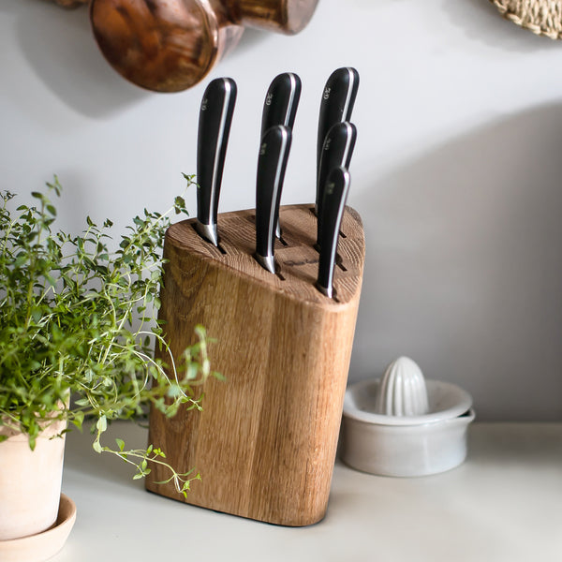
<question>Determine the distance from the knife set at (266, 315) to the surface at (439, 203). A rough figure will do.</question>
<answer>31 centimetres.</answer>
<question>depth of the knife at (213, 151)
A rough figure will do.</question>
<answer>86 centimetres.</answer>
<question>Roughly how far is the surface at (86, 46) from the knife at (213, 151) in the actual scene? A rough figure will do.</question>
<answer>23 centimetres.</answer>
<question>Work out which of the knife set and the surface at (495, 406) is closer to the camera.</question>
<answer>The knife set.</answer>
